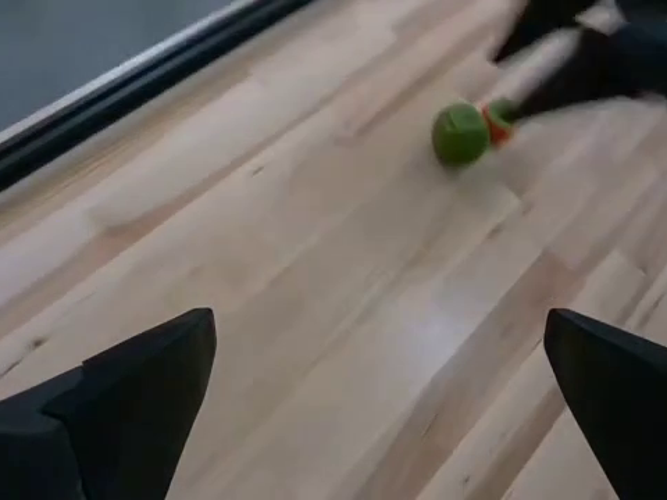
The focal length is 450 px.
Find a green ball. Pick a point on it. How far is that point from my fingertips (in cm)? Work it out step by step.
Where the fingertips would meet: at (386, 332), depth ≈ 11.0 cm
Green ball: at (460, 138), depth ≈ 36.3 cm
Ahead = object depth - fingertip depth = 36.3 - 11.0 = 25.3 cm
Right of the fingertips ≈ 8.4 cm
Down from the fingertips ≈ -11.3 cm
Total distance = √(ahead² + right² + down²) = √(25.3² + 8.4² + (-11.3)²) = 29.0 cm
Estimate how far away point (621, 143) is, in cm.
43.7
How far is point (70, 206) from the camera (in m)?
0.334
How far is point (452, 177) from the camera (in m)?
0.394
